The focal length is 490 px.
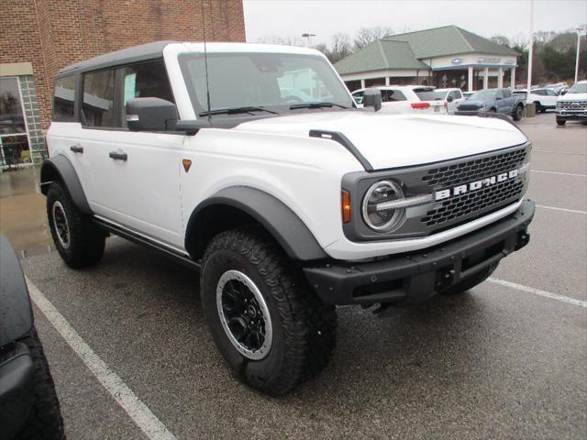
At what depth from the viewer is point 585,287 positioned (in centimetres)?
414

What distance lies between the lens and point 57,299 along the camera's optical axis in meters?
4.25

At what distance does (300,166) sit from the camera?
92.0 inches

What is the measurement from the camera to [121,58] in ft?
12.7

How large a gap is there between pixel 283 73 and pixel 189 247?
158 centimetres

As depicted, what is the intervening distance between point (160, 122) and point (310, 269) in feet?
4.21

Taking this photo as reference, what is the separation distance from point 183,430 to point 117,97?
2.63 m

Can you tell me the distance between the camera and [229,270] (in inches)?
106

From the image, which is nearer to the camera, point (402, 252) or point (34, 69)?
point (402, 252)

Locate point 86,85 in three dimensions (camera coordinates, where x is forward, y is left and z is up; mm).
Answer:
(4395, 1856, 1206)

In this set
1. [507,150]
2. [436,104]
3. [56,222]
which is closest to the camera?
[507,150]

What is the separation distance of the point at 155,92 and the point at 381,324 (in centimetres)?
233

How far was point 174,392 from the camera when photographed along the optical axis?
9.25 feet

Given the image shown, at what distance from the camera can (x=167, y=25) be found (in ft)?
48.6

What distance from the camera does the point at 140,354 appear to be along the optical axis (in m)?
3.25

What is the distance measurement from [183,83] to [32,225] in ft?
17.3

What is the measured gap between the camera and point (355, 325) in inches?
141

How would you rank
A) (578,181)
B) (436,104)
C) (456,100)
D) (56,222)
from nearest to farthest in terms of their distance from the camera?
(56,222) < (578,181) < (436,104) < (456,100)

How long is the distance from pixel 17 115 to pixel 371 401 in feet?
50.6

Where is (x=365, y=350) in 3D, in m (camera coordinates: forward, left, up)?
(3.23, -0.47, -0.86)

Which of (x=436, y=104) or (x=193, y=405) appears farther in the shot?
(x=436, y=104)

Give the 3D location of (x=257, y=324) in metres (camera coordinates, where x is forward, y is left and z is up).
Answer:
(2.70, 0.20, -0.57)

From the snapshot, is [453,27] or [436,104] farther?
[453,27]
